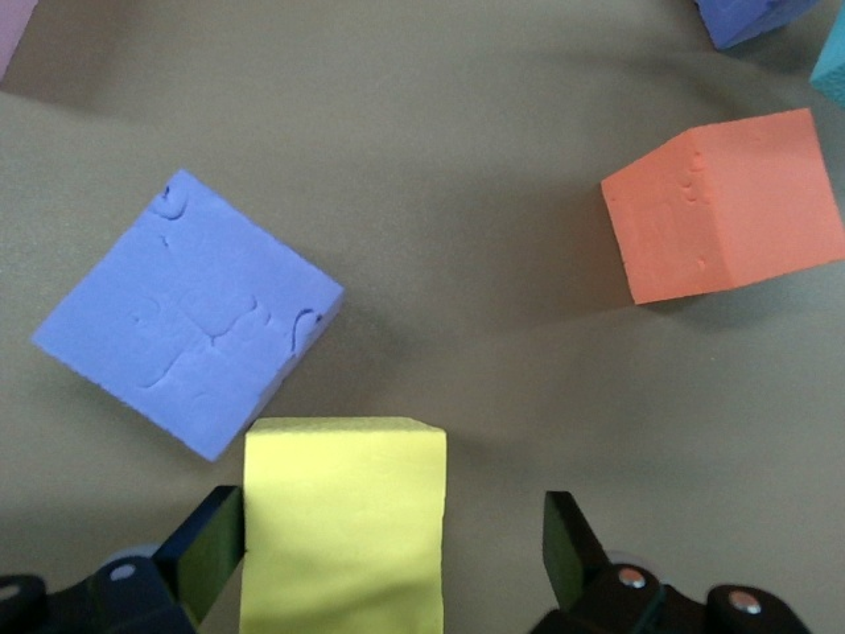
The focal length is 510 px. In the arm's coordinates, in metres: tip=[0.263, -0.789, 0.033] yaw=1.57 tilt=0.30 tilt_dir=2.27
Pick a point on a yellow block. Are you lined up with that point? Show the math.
Yellow block: pixel (345, 494)
Where the gripper would land: (394, 516)
Error right in the picture ≈ -0.017 m
Error up in the picture ≈ 0.011 m
Picture right, in the arm's axes = (cos(yaw), sin(yaw)) = (cos(1.57), sin(1.57)) = (0.001, 1.000)
Picture up, in the arm's axes = (-sin(yaw), cos(yaw)) = (-1.000, 0.001)
Move = error right × picture right + error up × picture up = -0.017 × (0.001, 1.000) + 0.011 × (-1.000, 0.001) = (-0.011, -0.017) m
Goal = tip + move = (0.263, -0.789) + (-0.011, -0.017) = (0.252, -0.806) m
Length of the move = √((-0.011)² + (-0.017)²) = 0.02025 m
Lined up (within 0.02 m)? 0.02025 ≥ 0.02, so no
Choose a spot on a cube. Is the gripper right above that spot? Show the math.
Cube: pixel (729, 208)
Where the gripper would land: (394, 516)
Error right in the picture ≈ 0.124 m
Error up in the picture ≈ 0.104 m
Picture right, in the arm's axes = (cos(yaw), sin(yaw)) = (cos(1.57), sin(1.57)) = (0.001, 1.000)
Picture up, in the arm's axes = (-sin(yaw), cos(yaw)) = (-1.000, 0.001)
Move = error right × picture right + error up × picture up = 0.124 × (0.001, 1.000) + 0.104 × (-1.000, 0.001) = (-0.104, 0.124) m
Goal = tip + move = (0.263, -0.789) + (-0.104, 0.124) = (0.159, -0.665) m
Length of the move = √((-0.104)² + 0.124²) = 0.162 m
Lined up (within 0.02 m)? 0.162 ≥ 0.02, so no
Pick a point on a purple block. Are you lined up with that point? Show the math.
Purple block: pixel (732, 20)
Where the gripper would land: (394, 516)
Error right in the picture ≈ 0.178 m
Error up in the picture ≈ 0.219 m
Picture right, in the arm's axes = (cos(yaw), sin(yaw)) = (cos(1.57), sin(1.57)) = (0.001, 1.000)
Picture up, in the arm's axes = (-sin(yaw), cos(yaw)) = (-1.000, 0.001)
Move = error right × picture right + error up × picture up = 0.178 × (0.001, 1.000) + 0.219 × (-1.000, 0.001) = (-0.219, 0.178) m
Goal = tip + move = (0.263, -0.789) + (-0.219, 0.178) = (0.044, -0.611) m
Length of the move = √((-0.219)² + 0.178²) = 0.282 m
Lined up (within 0.02 m)? 0.282 ≥ 0.02, so no
